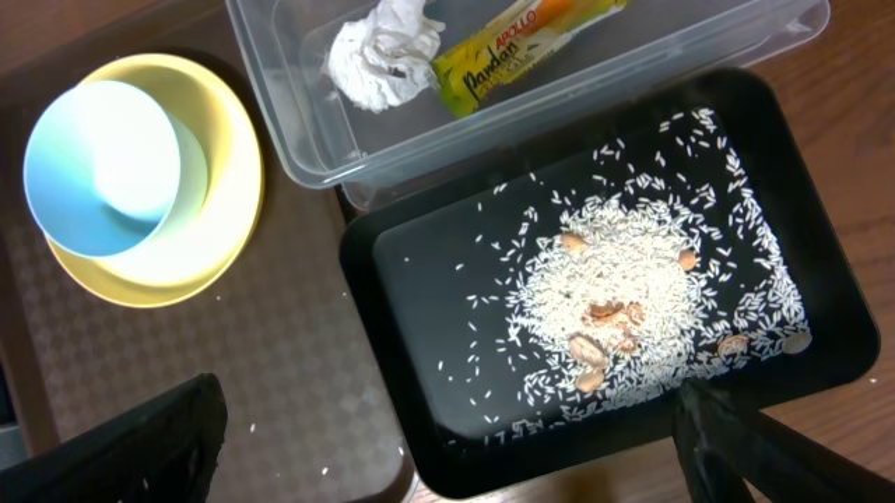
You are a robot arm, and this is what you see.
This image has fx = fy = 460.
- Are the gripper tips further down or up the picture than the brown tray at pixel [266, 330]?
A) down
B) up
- A) down
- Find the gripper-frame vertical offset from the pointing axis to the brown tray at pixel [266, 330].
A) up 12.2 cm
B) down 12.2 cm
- B) down 12.2 cm
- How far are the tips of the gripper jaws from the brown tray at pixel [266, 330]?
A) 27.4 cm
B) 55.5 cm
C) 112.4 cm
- A) 27.4 cm
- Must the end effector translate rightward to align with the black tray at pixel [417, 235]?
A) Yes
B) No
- B) No
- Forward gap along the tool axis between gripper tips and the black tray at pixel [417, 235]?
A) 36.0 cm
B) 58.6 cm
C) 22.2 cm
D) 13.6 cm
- C) 22.2 cm
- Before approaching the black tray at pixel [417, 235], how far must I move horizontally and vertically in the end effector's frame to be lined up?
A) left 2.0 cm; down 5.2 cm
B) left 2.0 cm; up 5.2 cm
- A) left 2.0 cm; down 5.2 cm
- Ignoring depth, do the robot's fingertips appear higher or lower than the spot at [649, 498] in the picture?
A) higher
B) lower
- A) higher
